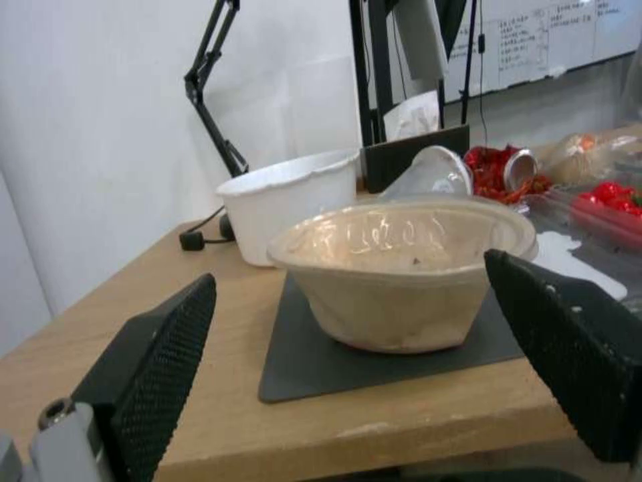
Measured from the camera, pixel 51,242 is 86.1 centimeters away.
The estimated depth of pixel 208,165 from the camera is 81.6 centimeters.
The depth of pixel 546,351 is 8.7 centimeters.
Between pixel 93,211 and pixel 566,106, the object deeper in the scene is pixel 566,106.
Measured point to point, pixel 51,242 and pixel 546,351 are 110.6 centimeters apart.
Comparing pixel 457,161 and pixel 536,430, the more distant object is pixel 457,161.
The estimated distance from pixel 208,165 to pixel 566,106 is 308.9 centimeters.
